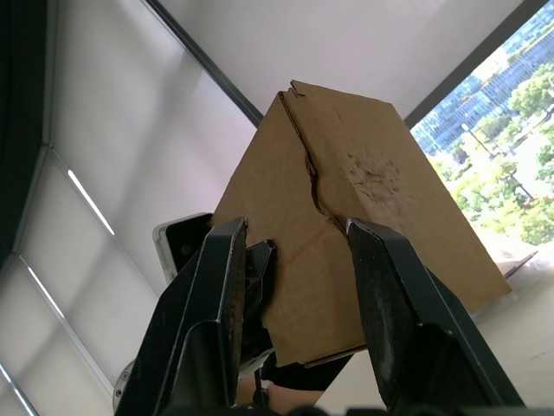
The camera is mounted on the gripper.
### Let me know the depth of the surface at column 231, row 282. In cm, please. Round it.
That's 7 centimeters.

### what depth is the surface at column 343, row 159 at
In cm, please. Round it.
The surface at column 343, row 159 sits about 12 centimeters away.

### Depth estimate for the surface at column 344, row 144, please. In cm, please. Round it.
Its depth is about 13 centimeters.

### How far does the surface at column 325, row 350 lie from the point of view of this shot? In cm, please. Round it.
About 12 centimeters.

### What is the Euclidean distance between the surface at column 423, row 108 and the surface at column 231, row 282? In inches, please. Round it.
Roughly 33 inches in a straight line.

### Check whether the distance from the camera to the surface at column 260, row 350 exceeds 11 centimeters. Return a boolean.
True

